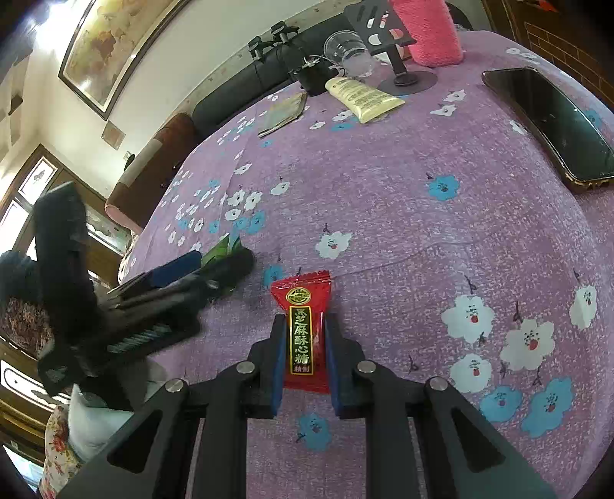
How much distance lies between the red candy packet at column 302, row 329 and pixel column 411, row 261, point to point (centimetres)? 6.7cm
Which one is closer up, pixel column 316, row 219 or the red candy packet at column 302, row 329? the red candy packet at column 302, row 329
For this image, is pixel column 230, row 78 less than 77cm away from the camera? no
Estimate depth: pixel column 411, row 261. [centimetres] 11.8cm
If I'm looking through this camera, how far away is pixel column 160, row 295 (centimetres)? 10.4cm
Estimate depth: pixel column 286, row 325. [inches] 4.5in
